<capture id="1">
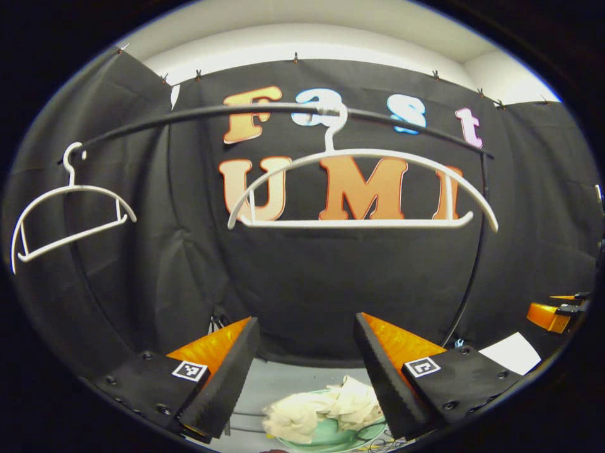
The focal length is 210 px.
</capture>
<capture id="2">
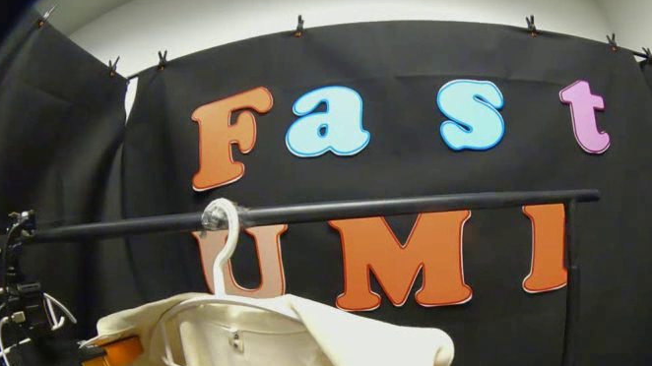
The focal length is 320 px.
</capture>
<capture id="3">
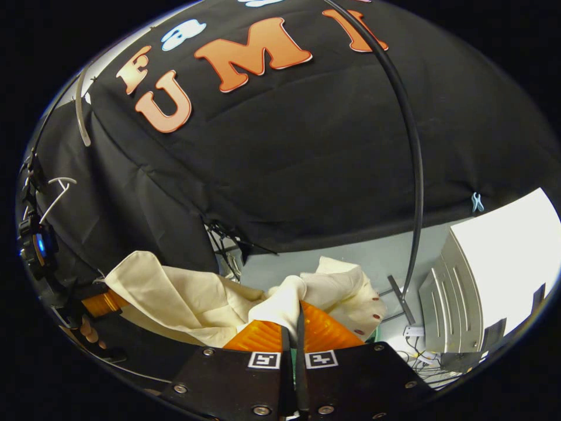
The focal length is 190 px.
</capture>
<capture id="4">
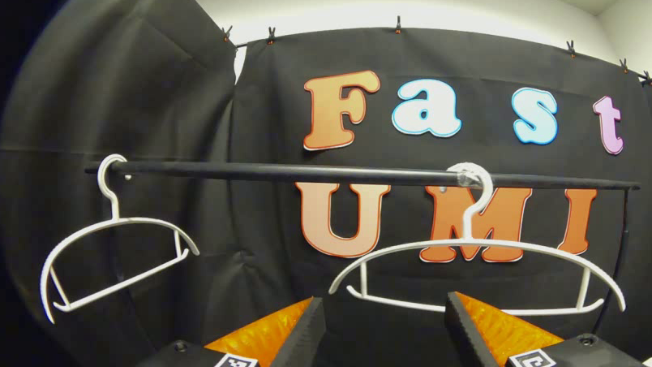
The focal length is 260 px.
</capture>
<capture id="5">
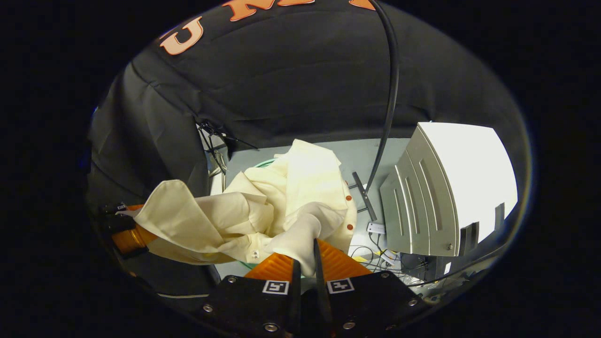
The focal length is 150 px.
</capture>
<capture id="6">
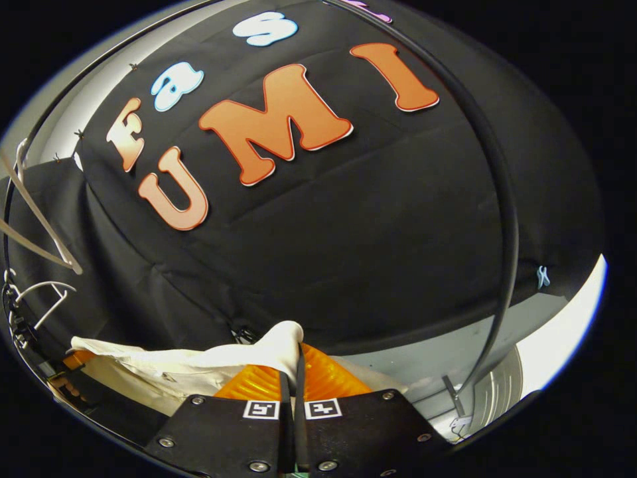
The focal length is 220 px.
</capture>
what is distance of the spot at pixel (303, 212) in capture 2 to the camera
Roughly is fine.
30cm
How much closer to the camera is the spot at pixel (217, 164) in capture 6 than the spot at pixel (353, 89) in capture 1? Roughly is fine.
11cm
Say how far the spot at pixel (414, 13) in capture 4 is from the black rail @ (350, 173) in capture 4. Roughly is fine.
116cm
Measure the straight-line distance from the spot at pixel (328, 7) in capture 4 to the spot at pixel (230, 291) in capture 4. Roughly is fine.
158cm
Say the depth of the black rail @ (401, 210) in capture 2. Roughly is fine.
30cm
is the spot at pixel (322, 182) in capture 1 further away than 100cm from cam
no
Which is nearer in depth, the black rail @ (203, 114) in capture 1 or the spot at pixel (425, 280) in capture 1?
the black rail @ (203, 114) in capture 1
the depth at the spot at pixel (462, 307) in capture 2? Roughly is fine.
73cm
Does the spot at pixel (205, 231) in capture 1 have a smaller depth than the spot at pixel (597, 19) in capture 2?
yes
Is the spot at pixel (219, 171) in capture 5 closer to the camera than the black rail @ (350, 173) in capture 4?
no
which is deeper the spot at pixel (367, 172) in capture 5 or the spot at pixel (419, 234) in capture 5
the spot at pixel (367, 172) in capture 5
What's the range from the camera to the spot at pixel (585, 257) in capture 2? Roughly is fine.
67cm
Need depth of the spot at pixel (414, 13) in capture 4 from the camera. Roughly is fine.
90cm
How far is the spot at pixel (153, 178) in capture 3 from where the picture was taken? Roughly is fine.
81cm
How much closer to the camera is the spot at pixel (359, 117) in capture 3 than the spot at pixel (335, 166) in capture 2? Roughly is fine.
30cm
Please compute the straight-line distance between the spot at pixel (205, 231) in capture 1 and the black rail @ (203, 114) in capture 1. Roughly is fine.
80cm
